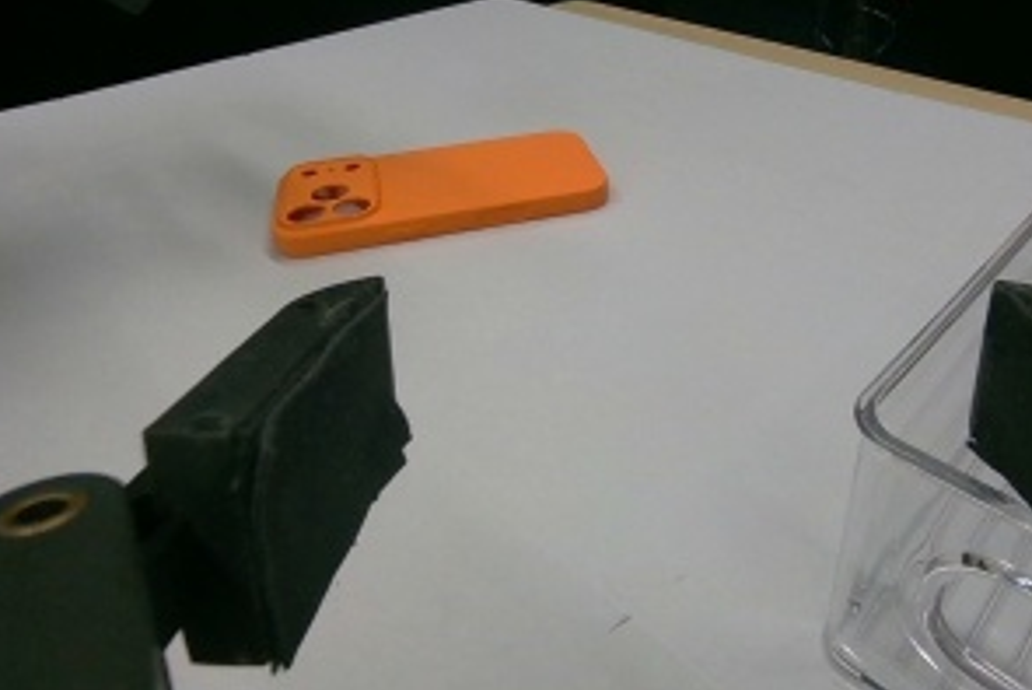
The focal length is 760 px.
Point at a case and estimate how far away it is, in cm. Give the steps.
Pixel: (432, 190)
Opposite edges: (274, 214), (599, 164)
Size in the image = sqrt((599 - 274)^2 + (214 - 164)^2) = 329 px
Actual size: about 14.9 cm
Distance = focal length * actual size / size in the image = 760 * 14.9 / 329 = 34.4 cm
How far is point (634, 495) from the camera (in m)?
0.215
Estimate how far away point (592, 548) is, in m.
0.200
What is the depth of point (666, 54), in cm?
54.9
